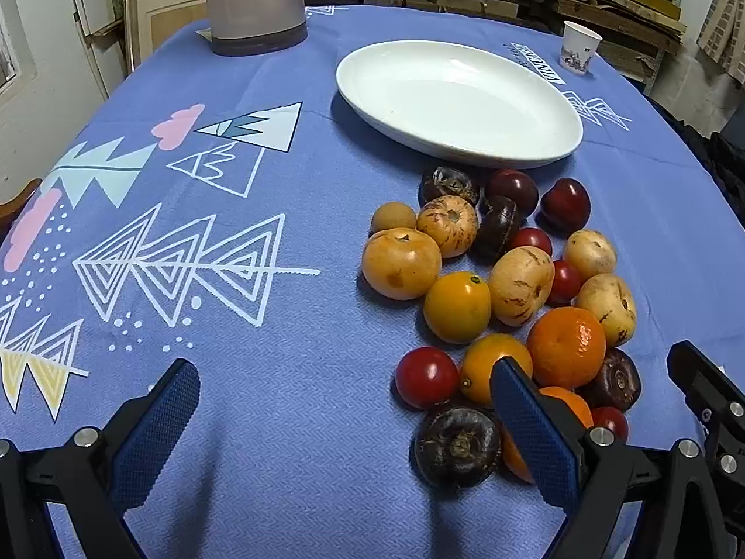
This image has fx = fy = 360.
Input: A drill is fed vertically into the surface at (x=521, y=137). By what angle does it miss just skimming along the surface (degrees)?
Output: about 87°
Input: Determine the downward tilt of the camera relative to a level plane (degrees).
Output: about 56°
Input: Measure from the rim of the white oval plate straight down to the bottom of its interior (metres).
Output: about 0.032 m
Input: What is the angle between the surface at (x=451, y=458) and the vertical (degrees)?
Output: about 81°
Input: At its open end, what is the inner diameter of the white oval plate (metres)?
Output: about 0.248 m
